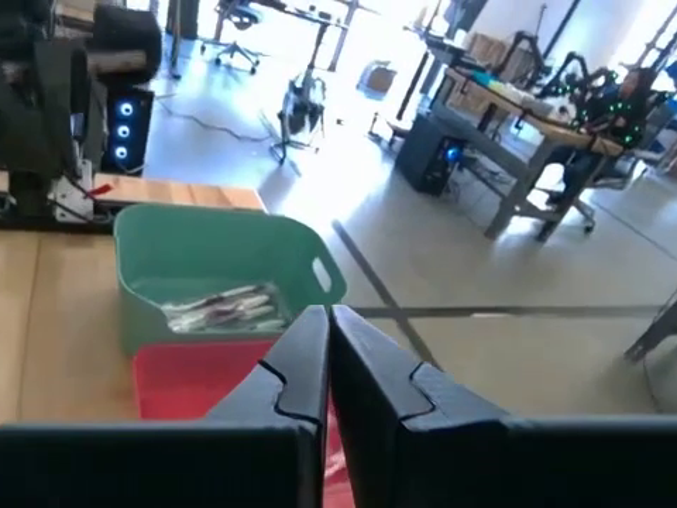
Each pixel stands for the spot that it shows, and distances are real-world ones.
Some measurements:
How far is the spot at x=140, y=257 away from the spot at x=380, y=301? Roughly is fine.
182 centimetres
am i right that the spot at x=380, y=301 is further from camera than the spot at x=140, y=257
Return a boolean.
true
Say the depth of the spot at x=532, y=81. Roughly is fine.
378 centimetres
Range to the spot at x=497, y=212? Roughly is fine.
350 centimetres
I want to know how far the spot at x=315, y=95 is from the spot at x=532, y=81. Roughly is fine.
173 centimetres
The spot at x=497, y=212 to the spot at x=660, y=168, how far? Roughly is fine.
362 centimetres
